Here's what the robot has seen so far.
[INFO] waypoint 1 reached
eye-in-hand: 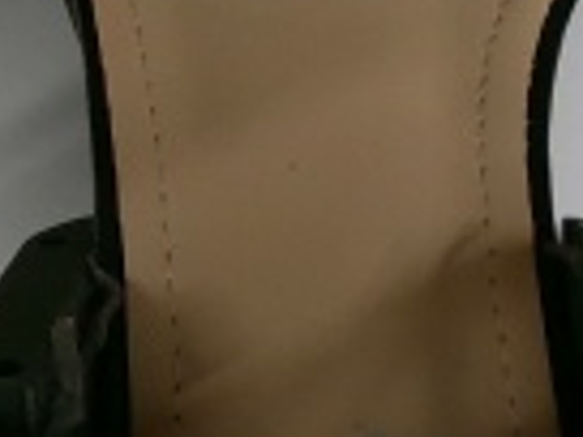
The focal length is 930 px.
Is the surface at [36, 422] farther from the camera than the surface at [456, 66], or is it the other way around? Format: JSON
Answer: {"answer": "surface at [456, 66]"}
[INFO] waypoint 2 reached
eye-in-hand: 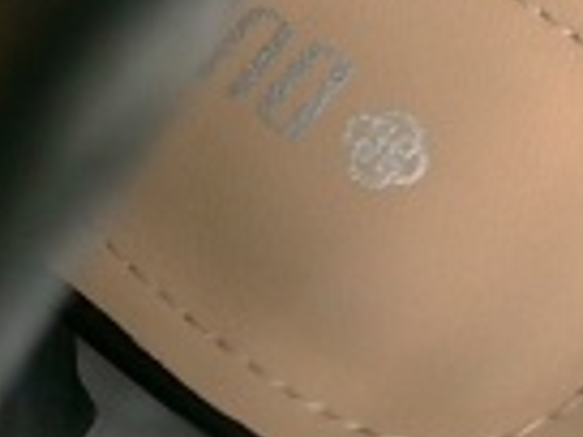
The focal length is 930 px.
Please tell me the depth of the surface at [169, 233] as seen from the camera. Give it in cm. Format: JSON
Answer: {"answer_cm": 8.5}
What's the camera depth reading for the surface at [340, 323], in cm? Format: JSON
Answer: {"answer_cm": 8.0}
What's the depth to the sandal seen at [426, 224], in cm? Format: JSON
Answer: {"answer_cm": 8.1}
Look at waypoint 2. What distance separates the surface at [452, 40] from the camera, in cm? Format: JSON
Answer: {"answer_cm": 8.6}
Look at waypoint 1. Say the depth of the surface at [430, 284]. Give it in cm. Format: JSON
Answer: {"answer_cm": 8.9}
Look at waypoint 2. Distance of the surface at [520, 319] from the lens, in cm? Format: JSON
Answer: {"answer_cm": 7.8}
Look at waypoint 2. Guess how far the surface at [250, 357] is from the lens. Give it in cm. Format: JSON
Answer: {"answer_cm": 8.0}
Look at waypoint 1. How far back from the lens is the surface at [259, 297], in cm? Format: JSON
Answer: {"answer_cm": 8.7}
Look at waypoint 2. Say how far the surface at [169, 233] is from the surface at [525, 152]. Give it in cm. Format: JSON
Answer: {"answer_cm": 3.2}
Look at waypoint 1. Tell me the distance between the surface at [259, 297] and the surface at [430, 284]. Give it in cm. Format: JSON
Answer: {"answer_cm": 1.6}
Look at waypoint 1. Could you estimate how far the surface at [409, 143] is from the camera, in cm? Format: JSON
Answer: {"answer_cm": 8.9}
